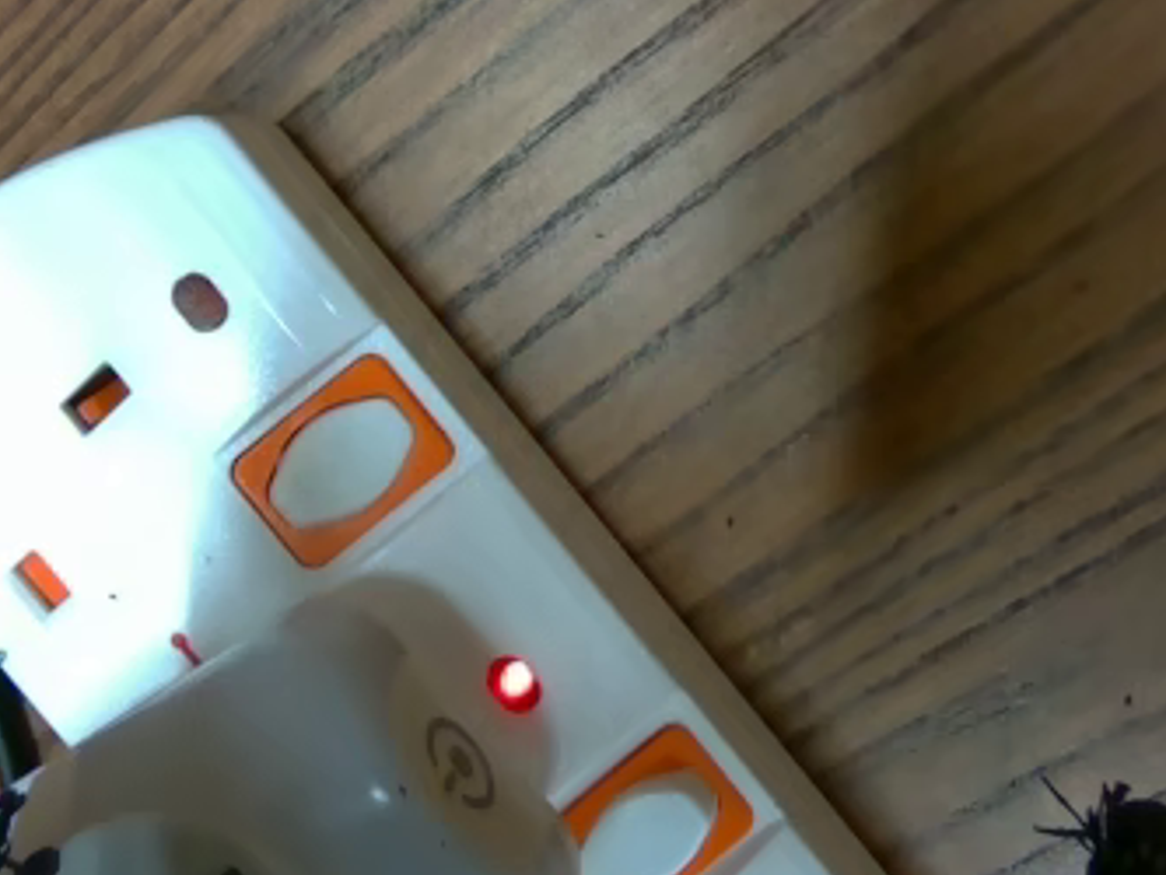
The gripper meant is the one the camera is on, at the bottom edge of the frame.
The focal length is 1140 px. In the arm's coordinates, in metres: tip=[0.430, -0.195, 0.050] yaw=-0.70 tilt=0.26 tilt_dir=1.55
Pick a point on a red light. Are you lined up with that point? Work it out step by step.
Red light: at (512, 687)
Going straight down, the gripper lands at: (599, 683)
Gap right in the picture ≈ -0.009 m
Gap up in the picture ≈ 0.000 m
Picture right, in the arm's axes = (cos(yaw), sin(yaw)) = (cos(-0.70), sin(-0.70)) = (0.765, -0.644)
Picture up, in the arm's axes = (-sin(yaw), cos(yaw)) = (0.644, 0.765)
Move = gap right × picture right + gap up × picture up = -0.009 × (0.765, -0.644) + 0.000 × (0.644, 0.765) = (-0.007, 0.006) m
Target = tip + move = (0.430, -0.195) + (-0.007, 0.006) = (0.423, -0.189) m
Distance to move = √((-0.007)² + 0.006²) = 0.009 m
Lined up (within 0.02 m)? 0.009 < 0.02, so yes
